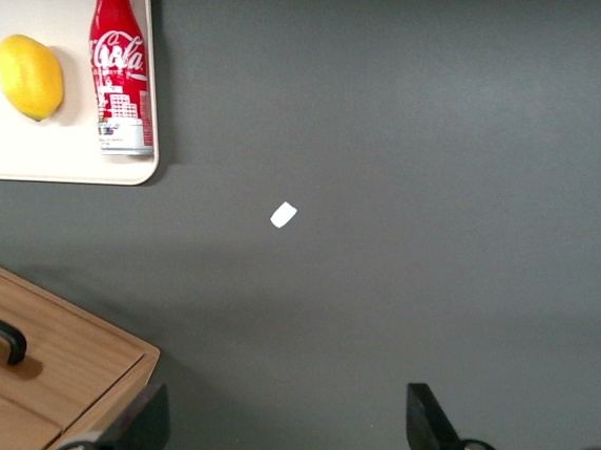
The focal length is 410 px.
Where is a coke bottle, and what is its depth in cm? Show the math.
Pixel: (119, 73)
Edges: (94, 79), (147, 75)
Apparent span = √((147 - 94)² + (79 - 75)²) = 53 px
Real span ≈ 5.0 cm
Distance from the camera = focal length · real span / apparent span = 410 · 5.0 / 53 = 38.7 cm
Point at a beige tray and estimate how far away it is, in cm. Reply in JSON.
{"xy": [30, 147], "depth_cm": 46.5}
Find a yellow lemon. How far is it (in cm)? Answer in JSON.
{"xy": [30, 76], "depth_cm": 40.6}
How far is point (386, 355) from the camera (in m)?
0.488
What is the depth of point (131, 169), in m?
0.460
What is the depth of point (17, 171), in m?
0.474
